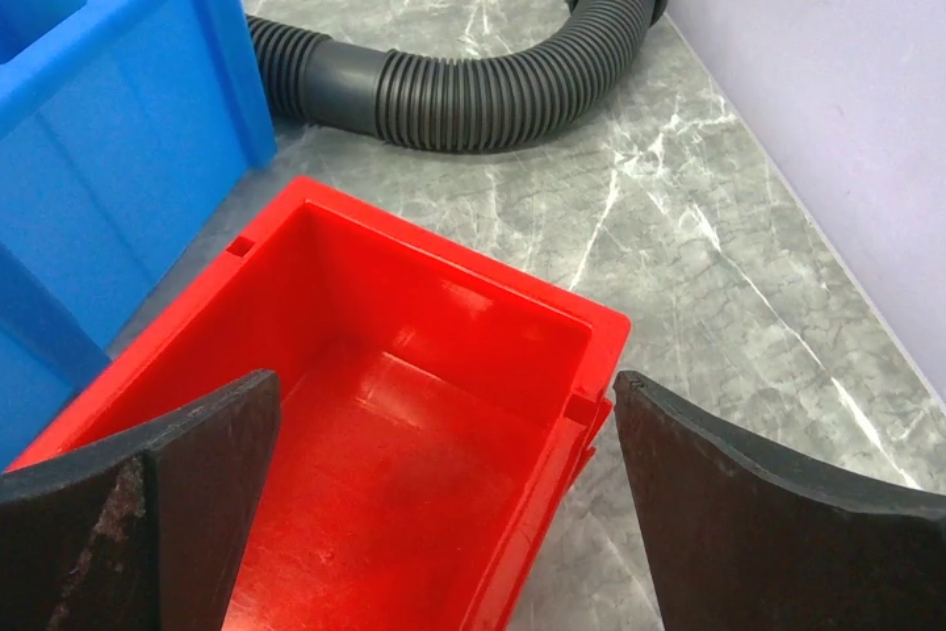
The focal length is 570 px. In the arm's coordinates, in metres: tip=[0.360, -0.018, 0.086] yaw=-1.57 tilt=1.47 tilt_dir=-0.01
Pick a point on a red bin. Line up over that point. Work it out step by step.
Red bin: pixel (442, 360)
Where the gripper would land: (443, 481)
Error right in the picture ~ -0.001 m
Error up in the picture ~ 0.043 m
Picture right, in the arm's axes = (cos(yaw), sin(yaw)) = (cos(-1.57), sin(-1.57)) = (0.001, -1.000)
Picture up, in the arm's axes = (-sin(yaw), cos(yaw)) = (1.000, 0.001)
Move = error right * picture right + error up * picture up = -0.001 * (0.001, -1.000) + 0.043 * (1.000, 0.001) = (0.043, 0.001) m
Target = tip + move = (0.360, -0.018) + (0.043, 0.001) = (0.403, -0.017) m
Length of the move = sqrt(0.043**2 + 0.001**2) = 0.043 m
Lined up already (within 0.02 m)? 0.043 >= 0.02, so no
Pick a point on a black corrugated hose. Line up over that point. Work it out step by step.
Black corrugated hose: pixel (457, 105)
Where the gripper would land: (443, 481)
Error right in the picture ~ 0.003 m
Error up in the picture ~ 0.182 m
Picture right, in the arm's axes = (cos(yaw), sin(yaw)) = (cos(-1.57), sin(-1.57)) = (0.001, -1.000)
Picture up, in the arm's axes = (-sin(yaw), cos(yaw)) = (1.000, 0.001)
Move = error right * picture right + error up * picture up = 0.003 * (0.001, -1.000) + 0.182 * (1.000, 0.001) = (0.182, -0.003) m
Target = tip + move = (0.360, -0.018) + (0.182, -0.003) = (0.542, -0.021) m
Length of the move = sqrt(0.182**2 + (-0.003)**2) = 0.182 m
Lined up already (within 0.02 m)? 0.182 >= 0.02, so no
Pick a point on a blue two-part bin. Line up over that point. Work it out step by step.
Blue two-part bin: pixel (86, 130)
Where the gripper would land: (443, 481)
Error right in the picture ~ -0.121 m
Error up in the picture ~ 0.087 m
Picture right, in the arm's axes = (cos(yaw), sin(yaw)) = (cos(-1.57), sin(-1.57)) = (0.001, -1.000)
Picture up, in the arm's axes = (-sin(yaw), cos(yaw)) = (1.000, 0.001)
Move = error right * picture right + error up * picture up = -0.121 * (0.001, -1.000) + 0.087 * (1.000, 0.001) = (0.087, 0.121) m
Target = tip + move = (0.360, -0.018) + (0.087, 0.121) = (0.447, 0.103) m
Length of the move = sqrt(0.087**2 + 0.121**2) = 0.149 m
Lined up already (within 0.02 m)? 0.149 >= 0.02, so no
